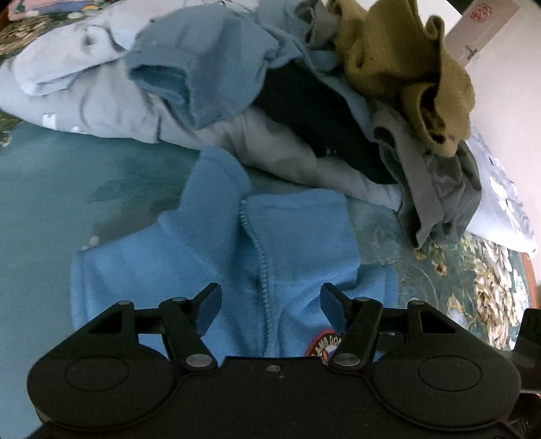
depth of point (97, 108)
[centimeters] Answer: 18.7 centimeters, roughly.
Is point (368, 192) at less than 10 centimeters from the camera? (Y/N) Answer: N
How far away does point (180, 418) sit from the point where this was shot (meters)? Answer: The depth is 0.037 meters.
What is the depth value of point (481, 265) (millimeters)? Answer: I'd estimate 405 millimeters.
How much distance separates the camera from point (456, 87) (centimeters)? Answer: Looks like 19.9 centimeters.
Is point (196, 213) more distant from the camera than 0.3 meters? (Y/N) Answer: N
